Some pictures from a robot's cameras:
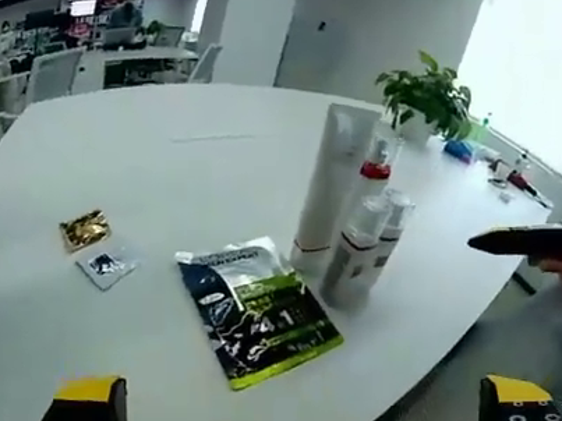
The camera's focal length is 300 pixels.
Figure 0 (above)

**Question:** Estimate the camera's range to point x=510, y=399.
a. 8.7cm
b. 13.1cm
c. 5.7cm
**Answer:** c

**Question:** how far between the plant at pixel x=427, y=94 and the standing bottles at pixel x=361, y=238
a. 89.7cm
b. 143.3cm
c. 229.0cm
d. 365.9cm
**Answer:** a

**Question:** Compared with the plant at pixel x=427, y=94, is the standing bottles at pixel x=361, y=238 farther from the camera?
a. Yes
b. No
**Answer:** b

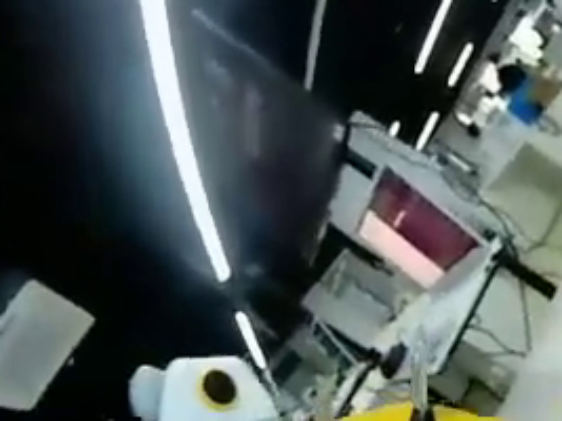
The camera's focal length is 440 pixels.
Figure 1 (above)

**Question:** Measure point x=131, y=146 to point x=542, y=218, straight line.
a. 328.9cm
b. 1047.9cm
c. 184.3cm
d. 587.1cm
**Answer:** a

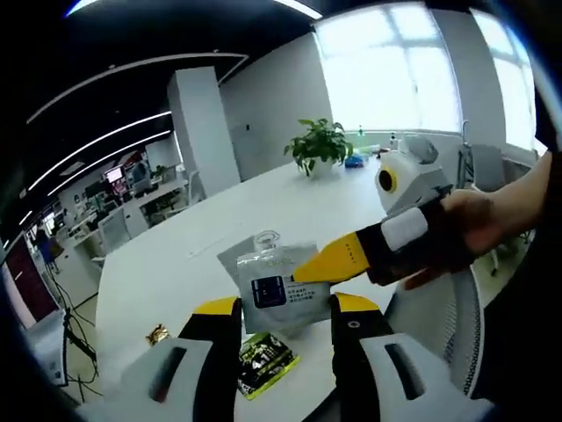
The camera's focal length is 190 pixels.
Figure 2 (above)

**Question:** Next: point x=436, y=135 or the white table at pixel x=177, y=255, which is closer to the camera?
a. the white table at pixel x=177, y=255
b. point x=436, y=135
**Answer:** a

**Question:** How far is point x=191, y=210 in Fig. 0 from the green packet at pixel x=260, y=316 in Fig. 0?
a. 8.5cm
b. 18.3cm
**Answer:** b

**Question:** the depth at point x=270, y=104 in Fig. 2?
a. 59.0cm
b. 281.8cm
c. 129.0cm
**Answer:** b

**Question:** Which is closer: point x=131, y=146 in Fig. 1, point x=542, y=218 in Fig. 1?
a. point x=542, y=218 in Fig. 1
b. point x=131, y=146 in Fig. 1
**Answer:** b

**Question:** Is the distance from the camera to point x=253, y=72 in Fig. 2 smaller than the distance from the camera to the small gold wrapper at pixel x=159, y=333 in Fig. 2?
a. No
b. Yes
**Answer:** a

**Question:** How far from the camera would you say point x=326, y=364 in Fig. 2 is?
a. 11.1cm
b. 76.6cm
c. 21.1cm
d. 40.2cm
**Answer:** c

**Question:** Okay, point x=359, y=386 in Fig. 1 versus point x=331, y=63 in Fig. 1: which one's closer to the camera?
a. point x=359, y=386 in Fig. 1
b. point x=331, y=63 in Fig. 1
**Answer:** a

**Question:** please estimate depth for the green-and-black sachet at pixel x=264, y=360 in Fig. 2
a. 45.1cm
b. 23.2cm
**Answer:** b

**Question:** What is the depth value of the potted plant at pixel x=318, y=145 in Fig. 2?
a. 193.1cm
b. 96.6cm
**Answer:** b

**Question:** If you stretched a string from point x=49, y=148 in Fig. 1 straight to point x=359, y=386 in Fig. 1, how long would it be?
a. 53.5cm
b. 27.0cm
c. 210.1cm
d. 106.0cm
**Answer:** c

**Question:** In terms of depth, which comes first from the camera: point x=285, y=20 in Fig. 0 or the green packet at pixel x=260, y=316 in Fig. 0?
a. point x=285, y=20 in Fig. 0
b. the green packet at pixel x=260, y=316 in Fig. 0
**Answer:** b

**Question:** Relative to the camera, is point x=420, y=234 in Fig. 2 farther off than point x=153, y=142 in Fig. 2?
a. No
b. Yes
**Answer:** a

